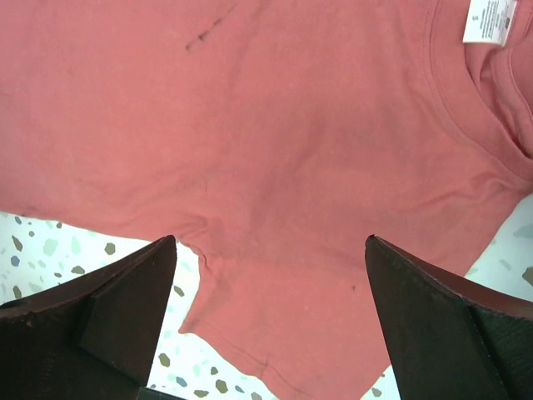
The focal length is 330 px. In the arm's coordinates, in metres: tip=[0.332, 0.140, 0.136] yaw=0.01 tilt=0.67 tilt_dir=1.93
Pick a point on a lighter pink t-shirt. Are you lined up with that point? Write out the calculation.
Lighter pink t-shirt: at (275, 132)
Going straight down, the gripper lands at: (311, 190)
Gap right in the image ≈ -0.030 m
Gap up in the image ≈ 0.045 m
Image right, in the arm's axes = (cos(yaw), sin(yaw)) = (cos(0.01), sin(0.01)) = (1.000, 0.010)
Image up, in the arm's axes = (-sin(yaw), cos(yaw)) = (-0.010, 1.000)
Move = gap right × image right + gap up × image up = -0.030 × (1.000, 0.010) + 0.045 × (-0.010, 1.000) = (-0.030, 0.045) m
New position = tip + move = (0.332, 0.140) + (-0.030, 0.045) = (0.302, 0.185) m
Distance to move = √((-0.030)² + 0.045²) = 0.054 m
Lined up (within 0.02 m)? 0.054 ≥ 0.02, so no
